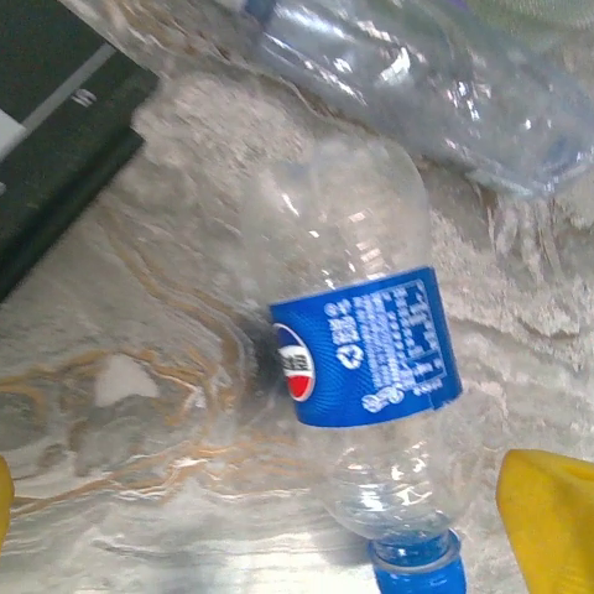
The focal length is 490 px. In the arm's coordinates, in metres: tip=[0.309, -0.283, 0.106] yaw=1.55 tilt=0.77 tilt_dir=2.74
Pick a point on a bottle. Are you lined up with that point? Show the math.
Bottle: pixel (333, 222)
Going straight down, the gripper lands at: (170, 455)
Error right in the picture ≈ 0.037 m
Error up in the picture ≈ 0.070 m
Picture right, in the arm's axes = (cos(yaw), sin(yaw)) = (cos(1.55), sin(1.55)) = (0.021, 1.000)
Picture up, in the arm's axes = (-sin(yaw), cos(yaw)) = (-1.000, 0.021)
Move = error right × picture right + error up × picture up = 0.037 × (0.021, 1.000) + 0.070 × (-1.000, 0.021) = (-0.069, 0.038) m
Goal = tip + move = (0.309, -0.283) + (-0.069, 0.038) = (0.240, -0.245) m
Length of the move = √((-0.069)² + 0.038²) = 0.079 m
Lined up (within 0.02 m)? 0.079 ≥ 0.02, so no
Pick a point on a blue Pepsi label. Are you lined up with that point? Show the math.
Blue Pepsi label: pixel (366, 352)
Going straight down, the gripper lands at: (170, 455)
Error right in the picture ≈ 0.046 m
Error up in the picture ≈ 0.031 m
Picture right, in the arm's axes = (cos(yaw), sin(yaw)) = (cos(1.55), sin(1.55)) = (0.021, 1.000)
Picture up, in the arm's axes = (-sin(yaw), cos(yaw)) = (-1.000, 0.021)
Move = error right × picture right + error up × picture up = 0.046 × (0.021, 1.000) + 0.031 × (-1.000, 0.021) = (-0.030, 0.047) m
Goal = tip + move = (0.309, -0.283) + (-0.030, 0.047) = (0.279, -0.236) m
Length of the move = √((-0.030)² + 0.047²) = 0.056 m
Lined up (within 0.02 m)? 0.056 ≥ 0.02, so no
